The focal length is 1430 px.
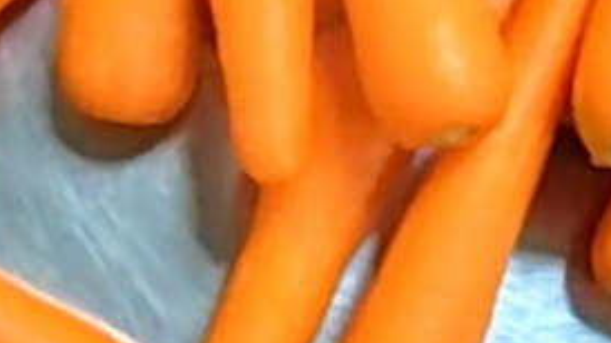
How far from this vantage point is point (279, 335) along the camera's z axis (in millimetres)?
487

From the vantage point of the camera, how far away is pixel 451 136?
17.72 inches

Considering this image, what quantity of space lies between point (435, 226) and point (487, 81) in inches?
2.22

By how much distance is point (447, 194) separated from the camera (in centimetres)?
47.3

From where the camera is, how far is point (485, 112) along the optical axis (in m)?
0.444

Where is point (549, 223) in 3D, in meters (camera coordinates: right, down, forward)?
(0.090, 0.019, 0.528)

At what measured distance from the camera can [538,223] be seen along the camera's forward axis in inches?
20.80

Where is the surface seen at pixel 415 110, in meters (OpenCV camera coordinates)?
(0.034, -0.019, 0.444)

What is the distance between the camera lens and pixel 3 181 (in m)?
0.517

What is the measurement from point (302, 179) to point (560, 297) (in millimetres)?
117

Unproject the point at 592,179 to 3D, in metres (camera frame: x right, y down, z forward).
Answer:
(0.105, 0.003, 0.525)

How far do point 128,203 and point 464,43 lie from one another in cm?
14.6

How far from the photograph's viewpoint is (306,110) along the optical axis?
1.518 feet

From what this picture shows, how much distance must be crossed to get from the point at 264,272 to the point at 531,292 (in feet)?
0.347

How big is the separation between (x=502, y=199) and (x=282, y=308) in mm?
83

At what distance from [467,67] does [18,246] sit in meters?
0.179

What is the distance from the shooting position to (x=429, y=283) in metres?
0.473

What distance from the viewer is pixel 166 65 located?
19.28 inches
